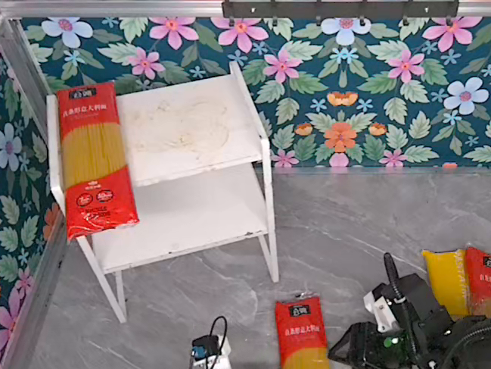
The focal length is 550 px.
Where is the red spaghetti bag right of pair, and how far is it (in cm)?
(97, 186), 72.1 cm
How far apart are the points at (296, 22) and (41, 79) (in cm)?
51.5
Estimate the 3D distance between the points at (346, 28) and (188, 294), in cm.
56.8
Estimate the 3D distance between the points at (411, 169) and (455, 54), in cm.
29.4
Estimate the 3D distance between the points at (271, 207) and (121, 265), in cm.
25.7
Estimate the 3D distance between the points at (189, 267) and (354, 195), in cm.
38.4
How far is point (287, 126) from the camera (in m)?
1.185
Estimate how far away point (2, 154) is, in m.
1.021
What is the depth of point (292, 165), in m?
1.257
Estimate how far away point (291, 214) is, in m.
1.160
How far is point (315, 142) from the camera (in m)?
1.212
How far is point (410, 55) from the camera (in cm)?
105.1
